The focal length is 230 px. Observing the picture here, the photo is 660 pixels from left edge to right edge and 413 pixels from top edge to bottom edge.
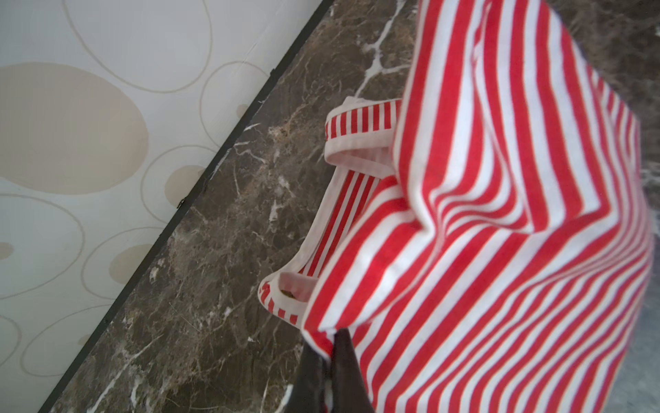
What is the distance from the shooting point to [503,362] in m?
0.129

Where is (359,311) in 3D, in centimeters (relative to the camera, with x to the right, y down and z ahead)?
(1.0, 3.2, 7.6)

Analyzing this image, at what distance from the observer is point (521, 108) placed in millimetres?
85

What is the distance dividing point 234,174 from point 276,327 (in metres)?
0.150

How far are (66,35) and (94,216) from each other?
150 mm

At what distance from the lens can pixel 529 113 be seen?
8.6cm

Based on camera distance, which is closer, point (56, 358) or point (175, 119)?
point (175, 119)

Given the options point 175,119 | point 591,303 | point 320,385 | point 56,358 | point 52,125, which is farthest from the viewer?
point 56,358

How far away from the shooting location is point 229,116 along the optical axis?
28.6cm

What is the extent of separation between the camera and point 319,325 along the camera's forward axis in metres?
0.078

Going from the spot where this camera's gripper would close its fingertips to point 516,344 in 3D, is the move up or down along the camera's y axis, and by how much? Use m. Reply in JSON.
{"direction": "down", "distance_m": 0.019}

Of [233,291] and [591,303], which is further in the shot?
[233,291]

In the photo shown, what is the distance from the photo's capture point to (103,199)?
0.764 ft

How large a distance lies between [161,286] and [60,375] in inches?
7.30

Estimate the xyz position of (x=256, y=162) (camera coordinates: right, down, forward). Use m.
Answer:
(-0.074, -0.044, 0.244)

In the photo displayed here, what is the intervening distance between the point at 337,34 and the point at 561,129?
230 mm

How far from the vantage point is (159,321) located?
0.784ft

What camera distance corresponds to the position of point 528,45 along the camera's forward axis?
84mm

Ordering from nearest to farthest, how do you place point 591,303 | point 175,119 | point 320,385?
point 320,385, point 591,303, point 175,119

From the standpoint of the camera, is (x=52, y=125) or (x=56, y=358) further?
(x=56, y=358)

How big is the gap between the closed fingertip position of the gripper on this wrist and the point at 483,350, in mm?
97

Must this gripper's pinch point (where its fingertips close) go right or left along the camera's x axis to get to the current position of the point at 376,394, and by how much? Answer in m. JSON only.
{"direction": "right", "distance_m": 0.029}

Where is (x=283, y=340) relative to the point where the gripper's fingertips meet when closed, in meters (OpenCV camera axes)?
(-0.036, 0.053, 0.098)

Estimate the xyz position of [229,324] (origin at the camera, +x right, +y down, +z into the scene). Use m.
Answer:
(-0.090, 0.101, 0.212)

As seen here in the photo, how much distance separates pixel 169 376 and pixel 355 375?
9.58 inches

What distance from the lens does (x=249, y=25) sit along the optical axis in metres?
0.251

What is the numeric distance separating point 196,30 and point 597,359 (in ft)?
1.195
